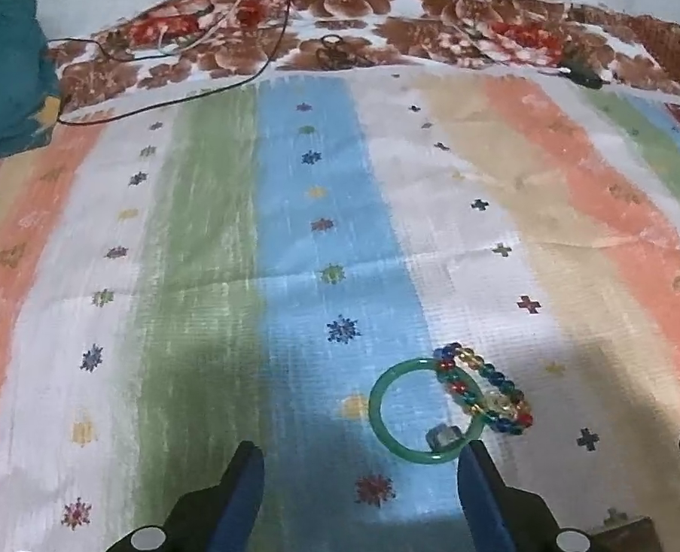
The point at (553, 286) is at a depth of 34.4 cm.
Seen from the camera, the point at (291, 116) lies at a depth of 54.6 cm.
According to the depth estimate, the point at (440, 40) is 72.6 cm from the camera.
